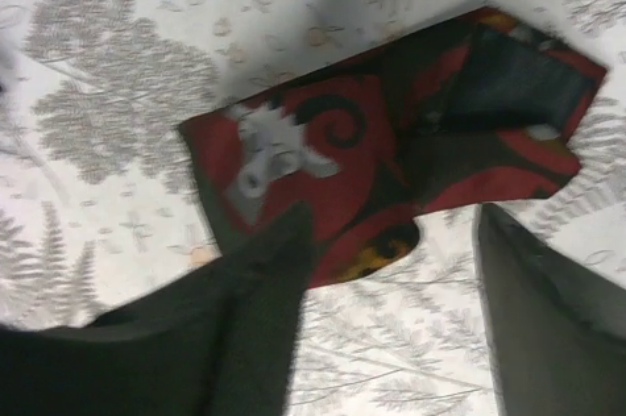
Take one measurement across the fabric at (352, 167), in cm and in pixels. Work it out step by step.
True size ~ 16.5 cm
Edges: (211, 222), (605, 71)
Apparent size = sqrt((605 - 211)**2 + (222 - 71)**2) = 422 px
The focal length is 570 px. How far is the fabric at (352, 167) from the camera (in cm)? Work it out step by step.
Distance from the camera = focal length * true size / apparent size = 570 * 16.5 / 422 = 22.3 cm
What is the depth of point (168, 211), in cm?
27.0
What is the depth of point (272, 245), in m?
0.109
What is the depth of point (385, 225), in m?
0.183
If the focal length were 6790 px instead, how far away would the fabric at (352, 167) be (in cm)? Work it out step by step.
Distance from the camera = focal length * true size / apparent size = 6790 * 16.5 / 422 = 265.5 cm
